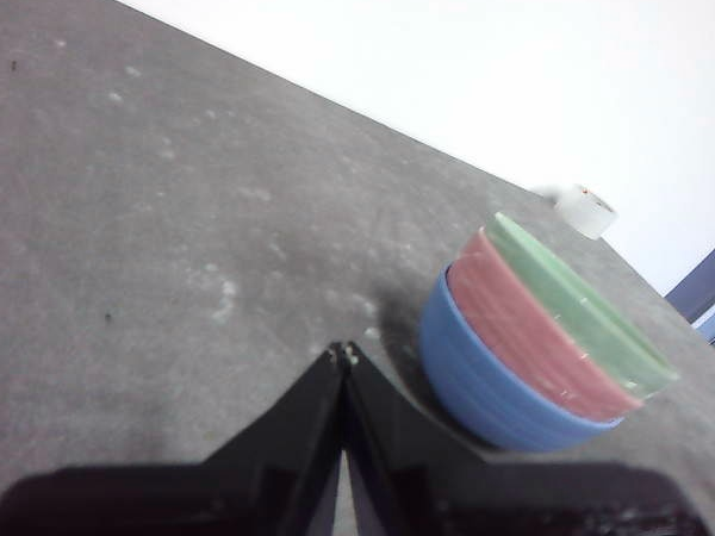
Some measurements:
Q1. Would a person carrying the blue bowl at (480,392) over to the green bowl at (613,342) have to move it toward the right or the left side of the photo?
A1. Right.

Q2. i'm wondering: would 300 millimetres forward take the fingertips past the blue bowl at (480,392)? Answer yes or no.
A2. Yes.

Q3. Moving the gripper 56 millimetres ahead, are its fingertips carried past the green bowl at (613,342)? Answer yes or no.
A3. No.

